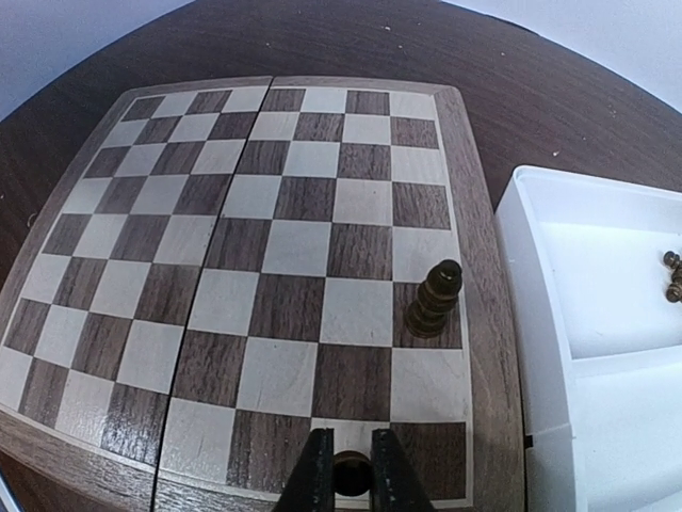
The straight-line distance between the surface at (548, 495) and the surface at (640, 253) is 7.0 inches.
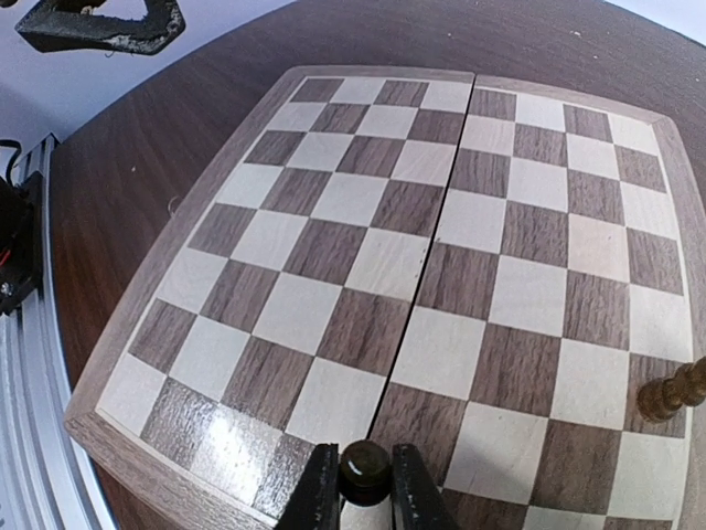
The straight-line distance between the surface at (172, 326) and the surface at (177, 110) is 10.1 inches.
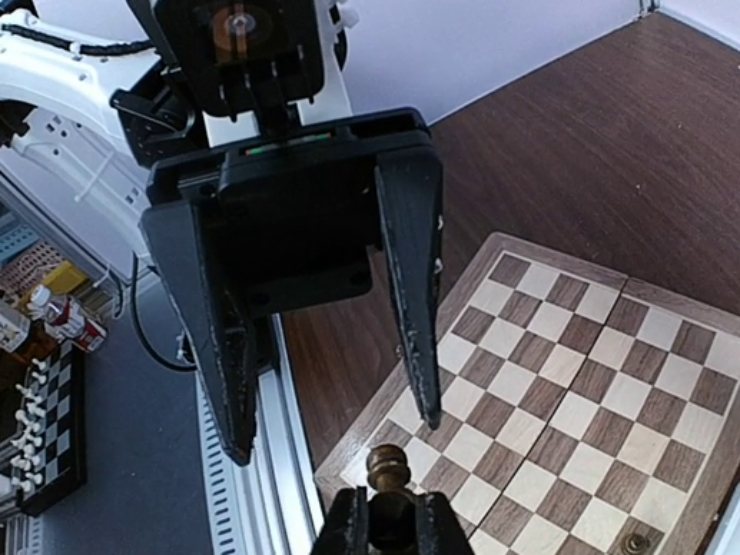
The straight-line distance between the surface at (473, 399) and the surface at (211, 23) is 13.3 inches.
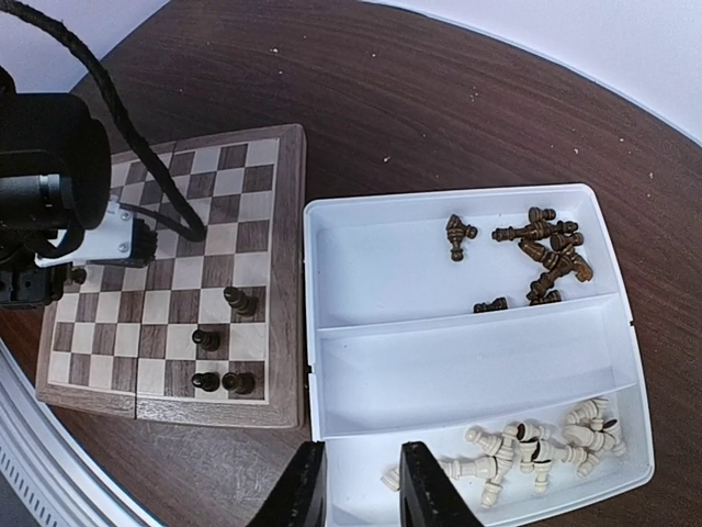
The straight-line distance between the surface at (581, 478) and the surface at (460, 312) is 7.2 inches.
